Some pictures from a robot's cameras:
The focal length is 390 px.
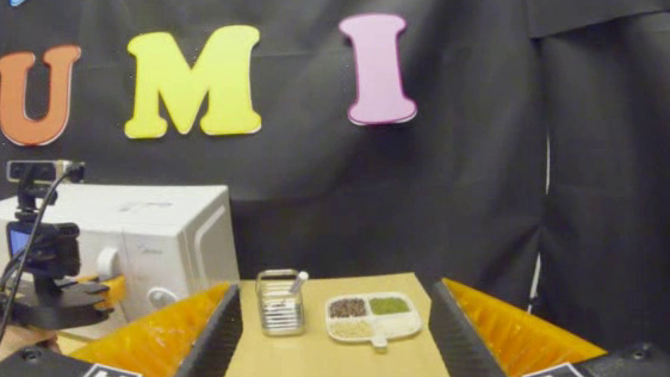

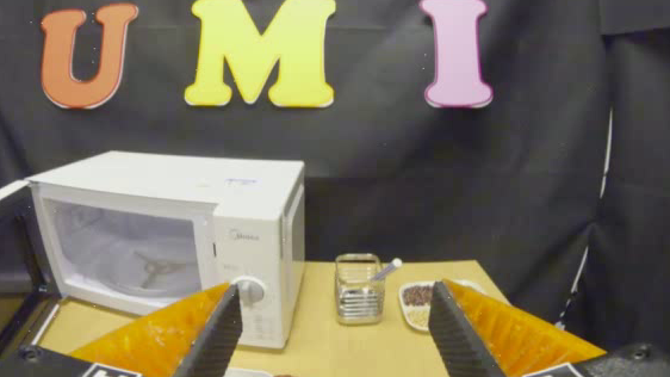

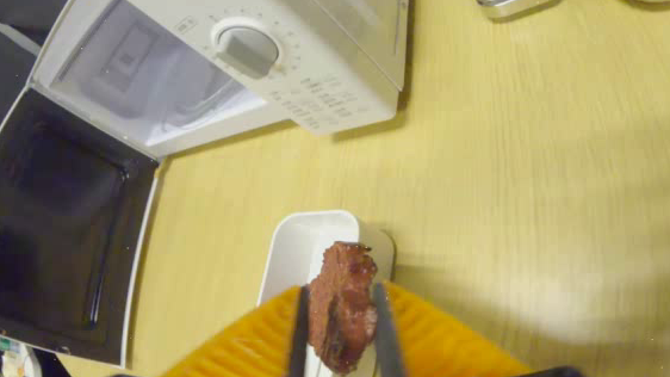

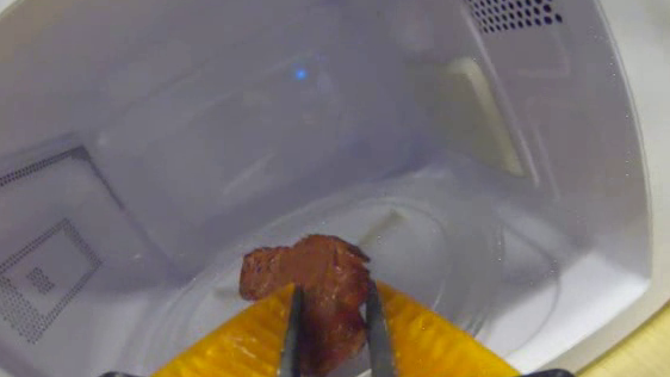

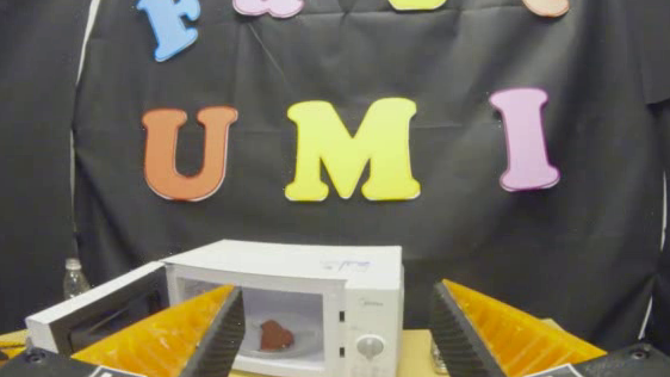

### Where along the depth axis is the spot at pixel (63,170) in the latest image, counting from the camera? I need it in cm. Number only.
99.6

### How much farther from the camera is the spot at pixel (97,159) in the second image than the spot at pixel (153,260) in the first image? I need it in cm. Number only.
19.8

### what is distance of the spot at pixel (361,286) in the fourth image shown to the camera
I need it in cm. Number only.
13.7

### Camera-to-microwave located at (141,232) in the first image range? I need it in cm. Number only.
44.8

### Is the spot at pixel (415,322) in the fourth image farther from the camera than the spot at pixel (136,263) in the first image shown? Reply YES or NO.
NO

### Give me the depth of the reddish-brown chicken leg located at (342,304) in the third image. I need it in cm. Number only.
12.9

